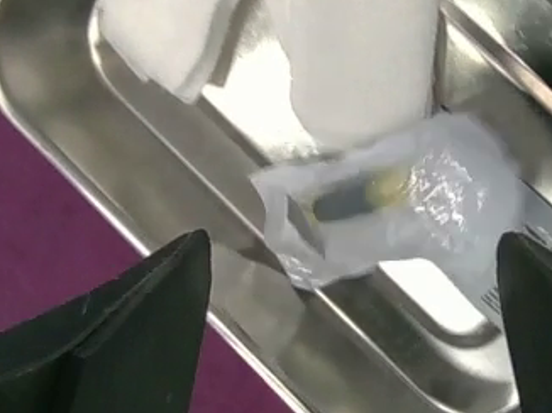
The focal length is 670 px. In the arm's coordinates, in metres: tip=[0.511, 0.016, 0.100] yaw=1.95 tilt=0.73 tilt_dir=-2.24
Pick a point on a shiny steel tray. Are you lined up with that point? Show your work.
Shiny steel tray: pixel (385, 361)
Spot straight below the gripper: (450, 170)
Gap right in the image ≈ -0.027 m
Gap up in the image ≈ -0.082 m
Image right, in the arm's axes = (cos(yaw), sin(yaw)) = (cos(1.95), sin(1.95)) = (-0.370, 0.929)
Image up, in the arm's axes = (-sin(yaw), cos(yaw)) = (-0.929, -0.370)
Move = gap right × image right + gap up × image up = -0.027 × (-0.370, 0.929) + (-0.082) × (-0.929, -0.370) = (0.086, 0.005) m
Goal = tip + move = (0.511, 0.016) + (0.086, 0.005) = (0.597, 0.021) m
Length of the move = √(0.086² + 0.005²) = 0.086 m
Lined up (within 0.02 m)? 0.086 ≥ 0.02, so no
